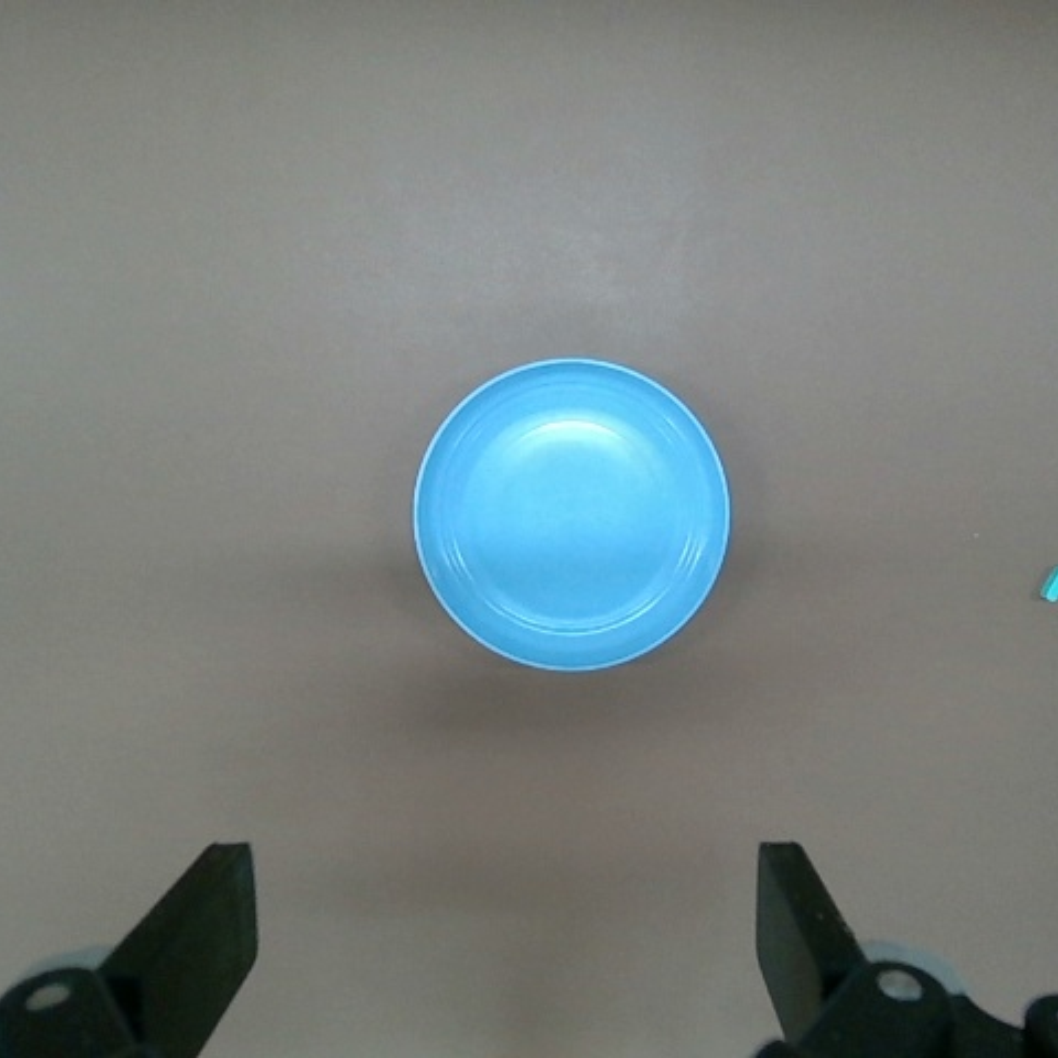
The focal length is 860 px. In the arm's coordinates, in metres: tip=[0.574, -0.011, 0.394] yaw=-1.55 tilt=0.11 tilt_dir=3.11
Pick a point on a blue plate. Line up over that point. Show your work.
Blue plate: pixel (571, 514)
Spot straight below the gripper: (549, 513)
Gap right in the picture ~ 0.014 m
Gap up in the picture ~ -0.001 m
Picture right, in the arm's axes = (cos(yaw), sin(yaw)) = (cos(-1.55), sin(-1.55)) = (0.021, -1.000)
Picture up, in the arm's axes = (-sin(yaw), cos(yaw)) = (1.000, 0.021)
Move = gap right * picture right + gap up * picture up = 0.014 * (0.021, -1.000) + (-0.001) * (1.000, 0.021) = (-0.001, -0.014) m
Goal = tip + move = (0.574, -0.011) + (-0.001, -0.014) = (0.573, -0.025) m
Distance to move = sqrt((-0.001)**2 + (-0.014)**2) = 0.014 m
Already lined up (within 0.02 m)? 0.014 < 0.02, so yes
